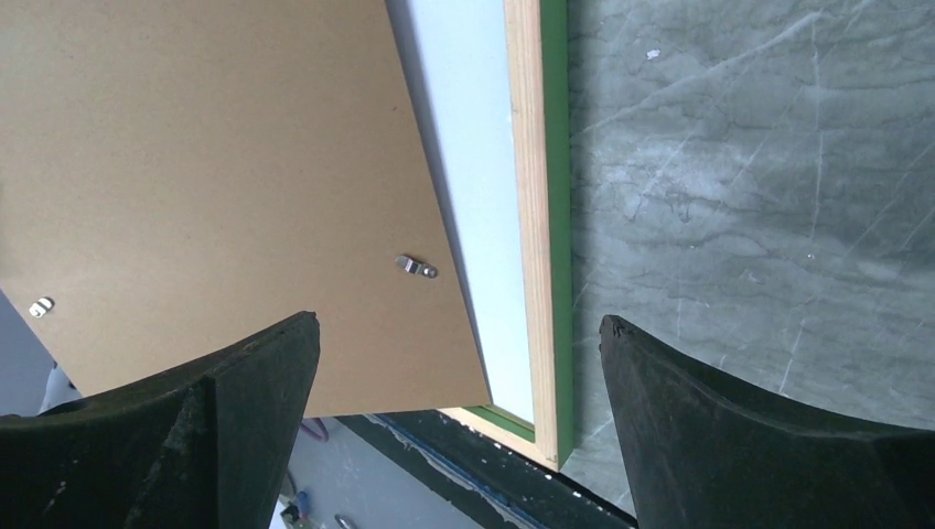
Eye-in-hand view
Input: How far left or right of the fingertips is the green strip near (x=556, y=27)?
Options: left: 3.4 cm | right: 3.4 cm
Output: right: 3.4 cm
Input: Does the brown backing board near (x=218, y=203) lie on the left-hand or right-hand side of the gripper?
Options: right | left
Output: left
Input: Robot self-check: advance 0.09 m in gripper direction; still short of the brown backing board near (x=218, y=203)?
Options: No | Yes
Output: Yes
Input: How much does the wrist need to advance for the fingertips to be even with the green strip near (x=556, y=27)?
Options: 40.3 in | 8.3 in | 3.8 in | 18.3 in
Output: 3.8 in
